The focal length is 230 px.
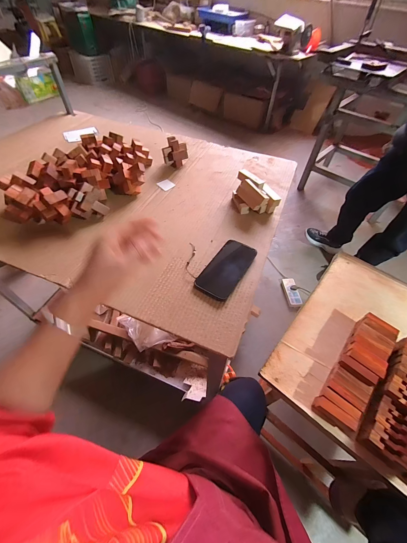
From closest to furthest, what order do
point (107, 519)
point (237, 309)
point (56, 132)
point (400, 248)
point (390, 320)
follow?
point (107, 519) < point (237, 309) < point (390, 320) < point (56, 132) < point (400, 248)

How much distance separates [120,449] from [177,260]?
2.797ft

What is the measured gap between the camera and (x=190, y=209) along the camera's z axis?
63.9 centimetres

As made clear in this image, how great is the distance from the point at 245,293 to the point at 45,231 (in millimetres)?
503

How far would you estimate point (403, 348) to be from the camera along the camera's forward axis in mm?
585

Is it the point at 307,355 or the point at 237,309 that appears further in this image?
the point at 307,355

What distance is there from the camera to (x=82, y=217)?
59.7 cm

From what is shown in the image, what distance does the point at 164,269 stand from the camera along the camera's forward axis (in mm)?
511

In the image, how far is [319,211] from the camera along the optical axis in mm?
2103

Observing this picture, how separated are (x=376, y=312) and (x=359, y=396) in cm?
29.9

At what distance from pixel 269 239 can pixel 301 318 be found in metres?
0.279

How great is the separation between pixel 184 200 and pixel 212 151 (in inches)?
11.67

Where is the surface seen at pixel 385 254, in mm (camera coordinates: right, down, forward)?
(969, -90, 1241)

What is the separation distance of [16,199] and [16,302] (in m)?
0.673

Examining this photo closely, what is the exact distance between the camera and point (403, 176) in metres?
0.975

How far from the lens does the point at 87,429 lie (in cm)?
93.5

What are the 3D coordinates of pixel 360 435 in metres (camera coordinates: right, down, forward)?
(0.349, 0.365, 0.514)

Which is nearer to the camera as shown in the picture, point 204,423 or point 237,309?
point 237,309

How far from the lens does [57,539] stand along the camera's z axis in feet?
0.493

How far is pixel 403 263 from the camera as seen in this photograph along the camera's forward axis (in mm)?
1571

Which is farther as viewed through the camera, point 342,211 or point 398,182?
point 342,211

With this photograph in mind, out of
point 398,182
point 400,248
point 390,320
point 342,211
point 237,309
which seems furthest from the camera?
point 342,211

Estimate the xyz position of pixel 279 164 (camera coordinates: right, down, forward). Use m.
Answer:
(0.261, -0.369, 0.805)
